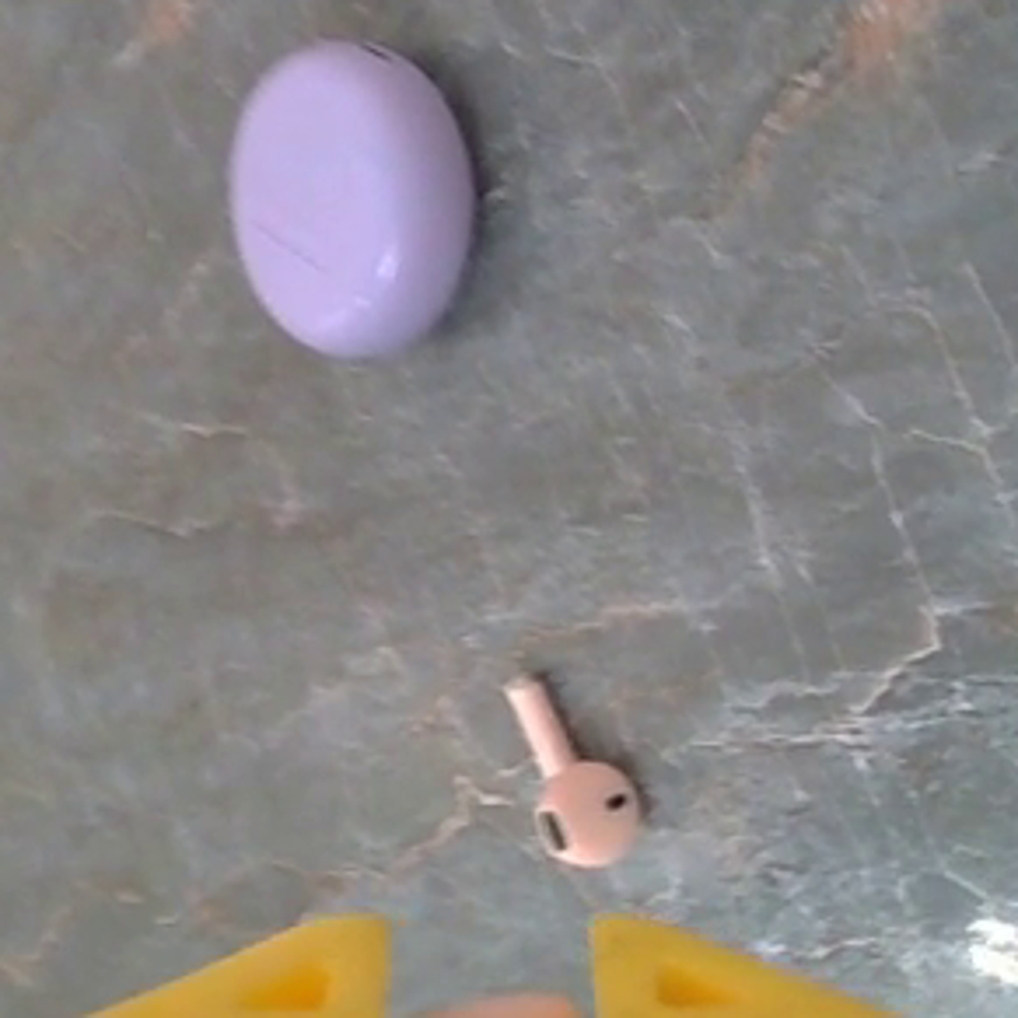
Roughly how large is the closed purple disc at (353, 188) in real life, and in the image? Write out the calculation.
Actual size ≈ 4.8 cm
Edge pixels: (353, 43), (353, 358)
Apparent size = 358 − 43 = 315 px
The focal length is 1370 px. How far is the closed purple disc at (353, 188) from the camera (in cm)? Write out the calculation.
Depth = focal length × actual size / apparent size = 1370 × 4.8 / 315 = 20.9 cm
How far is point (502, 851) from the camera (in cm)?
24.1
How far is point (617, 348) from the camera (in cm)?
19.8
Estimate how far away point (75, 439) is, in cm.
34.0
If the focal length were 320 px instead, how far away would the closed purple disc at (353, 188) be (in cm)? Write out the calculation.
Depth = focal length × actual size / apparent size = 320 × 4.8 / 315 = 4.9 cm
